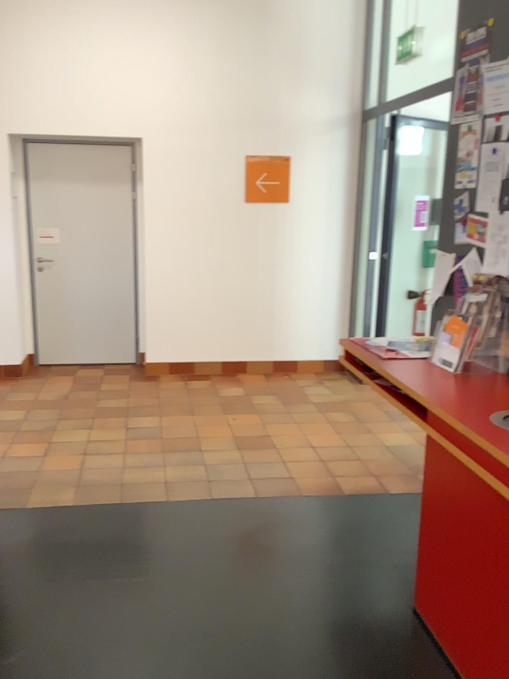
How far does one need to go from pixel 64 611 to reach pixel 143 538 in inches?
25.3

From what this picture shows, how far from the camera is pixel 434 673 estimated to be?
7.87ft

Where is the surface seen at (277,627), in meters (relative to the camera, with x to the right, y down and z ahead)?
(0.09, 1.09, 2.62)

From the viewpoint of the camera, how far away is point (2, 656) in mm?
2397

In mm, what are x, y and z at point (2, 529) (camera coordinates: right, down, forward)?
(-1218, 916, 3305)

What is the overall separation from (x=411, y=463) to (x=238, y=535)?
149 centimetres

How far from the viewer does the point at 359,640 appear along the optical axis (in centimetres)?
256

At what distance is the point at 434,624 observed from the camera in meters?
2.55

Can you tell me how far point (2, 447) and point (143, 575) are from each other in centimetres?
181

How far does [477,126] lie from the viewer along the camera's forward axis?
3159 millimetres

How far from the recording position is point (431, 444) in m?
2.62

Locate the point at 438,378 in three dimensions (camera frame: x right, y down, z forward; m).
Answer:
(0.75, 0.16, 2.87)

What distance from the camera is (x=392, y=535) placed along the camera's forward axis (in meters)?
3.36

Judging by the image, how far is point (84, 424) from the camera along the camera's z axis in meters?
4.85

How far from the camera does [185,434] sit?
15.6ft
